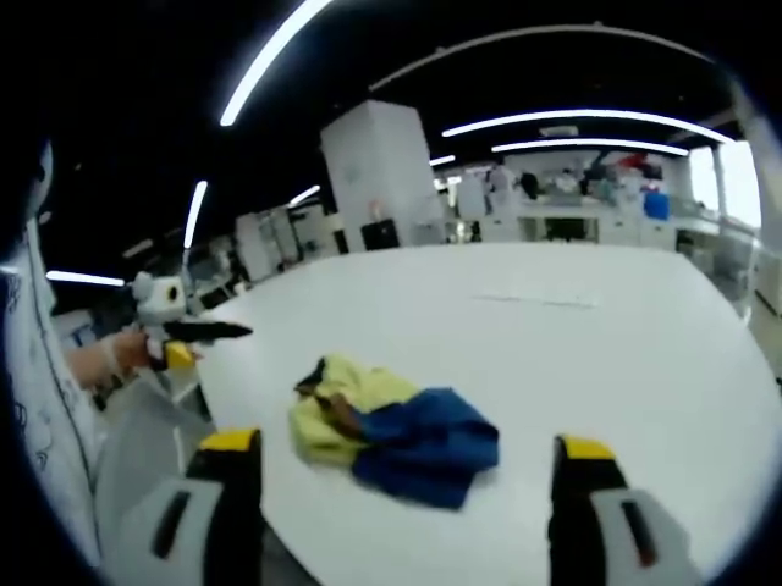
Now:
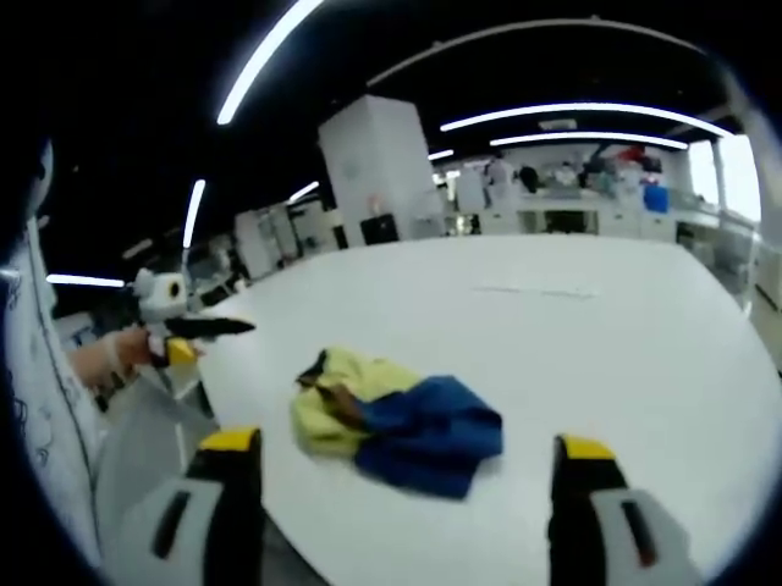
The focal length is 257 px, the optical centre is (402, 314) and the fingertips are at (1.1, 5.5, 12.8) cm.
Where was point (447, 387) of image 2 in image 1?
[445, 399]
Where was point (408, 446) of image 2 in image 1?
[406, 458]
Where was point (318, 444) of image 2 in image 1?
[317, 453]
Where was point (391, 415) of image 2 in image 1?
[389, 426]
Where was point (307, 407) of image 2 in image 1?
[305, 415]
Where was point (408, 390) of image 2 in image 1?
[406, 401]
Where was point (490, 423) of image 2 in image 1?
[487, 435]
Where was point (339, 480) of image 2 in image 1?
[337, 488]
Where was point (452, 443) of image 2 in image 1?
[449, 455]
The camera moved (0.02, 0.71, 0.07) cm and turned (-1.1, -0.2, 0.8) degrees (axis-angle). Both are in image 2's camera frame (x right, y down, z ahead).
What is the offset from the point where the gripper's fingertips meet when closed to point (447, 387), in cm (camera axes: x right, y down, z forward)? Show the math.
Same point in image 1: (445, 399)
Lens distortion: small
Corrected for the turn = (445, 399) rotated by (1.1, 0.2, -0.8) degrees = (447, 393)
Disparity in y = 393 - 387 = 6 px, too small to triangulate
Depth by eye ≈ 25.1 cm
Right of the camera ≈ 4.6 cm
Down from the camera ≈ 7.5 cm
From the fingertips = (right, down, depth) - fingertips = (4.6, 7.5, 25.1) - (1.1, 5.5, 12.8) = (3.5, 2.0, 12.3) cm
Would the fingertips close on that exact spot? no
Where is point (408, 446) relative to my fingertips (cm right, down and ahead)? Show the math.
Same point in image 1: (406, 458)
Lens distortion: too large to triangulate
Depth by eye ≈ 20.3 cm
Right of the camera ≈ 0.6 cm
Down from the camera ≈ 11.5 cm
From the fingertips = (right, down, depth) - fingertips = (0.6, 11.5, 20.3) - (1.1, 5.5, 12.8) = (-0.5, 6.0, 7.5) cm
Would the fingertips close on that exact spot? no
